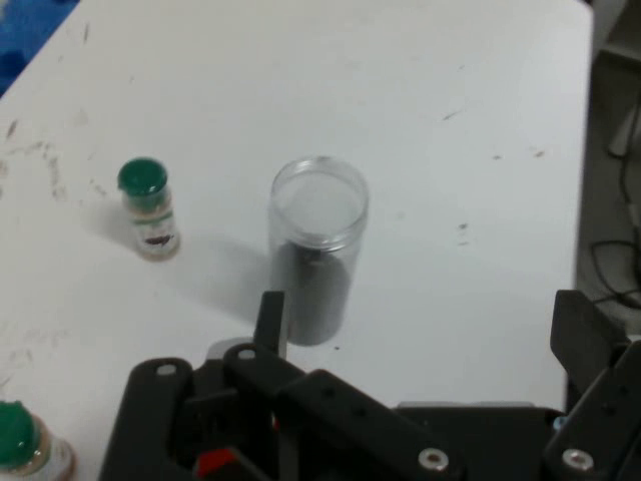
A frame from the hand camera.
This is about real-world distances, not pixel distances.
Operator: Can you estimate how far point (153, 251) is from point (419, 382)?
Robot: ~0.250 m.
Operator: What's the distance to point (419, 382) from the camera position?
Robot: ~0.497 m.
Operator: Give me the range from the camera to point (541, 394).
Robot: ~0.498 m.
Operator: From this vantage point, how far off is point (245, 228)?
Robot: ~0.564 m.
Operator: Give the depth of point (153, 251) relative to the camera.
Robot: ~0.525 m.
